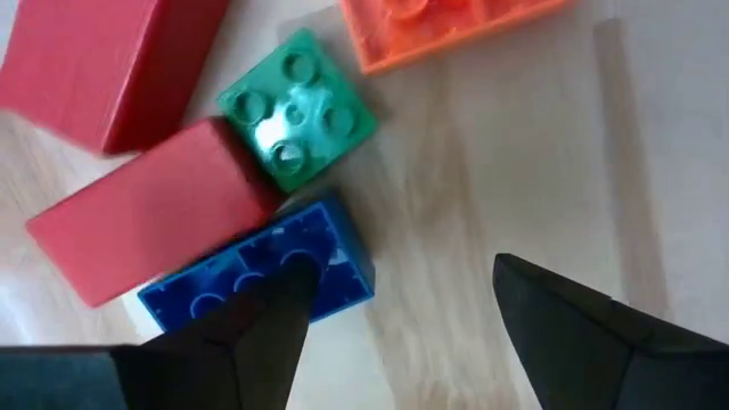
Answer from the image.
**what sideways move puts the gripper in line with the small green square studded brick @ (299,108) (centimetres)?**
For the small green square studded brick @ (299,108): 2.8 cm to the left.

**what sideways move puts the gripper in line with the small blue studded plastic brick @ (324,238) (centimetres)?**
For the small blue studded plastic brick @ (324,238): 2.2 cm to the left.

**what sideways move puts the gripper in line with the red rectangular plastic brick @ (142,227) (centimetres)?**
For the red rectangular plastic brick @ (142,227): 6.7 cm to the left.

